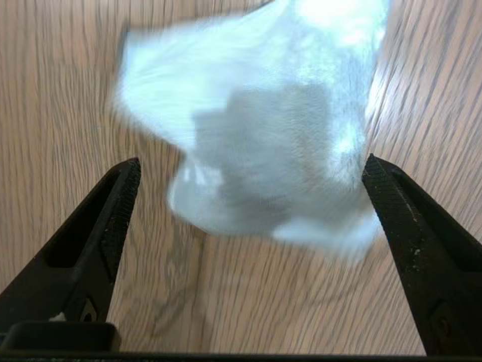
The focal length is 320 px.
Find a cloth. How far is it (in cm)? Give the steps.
Location: (257, 100)
Edge pixels: (129, 119), (365, 130)
Span in pixels = sqrt((365 - 129)**2 + (130 - 119)**2) = 236 px
Real span ~ 18.0 cm
Distance = focal length * real span / span in pixels = 320 * 18.0 / 236 = 24.4 cm
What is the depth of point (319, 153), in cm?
23.1
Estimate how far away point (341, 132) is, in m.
0.227
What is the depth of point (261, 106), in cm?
22.6
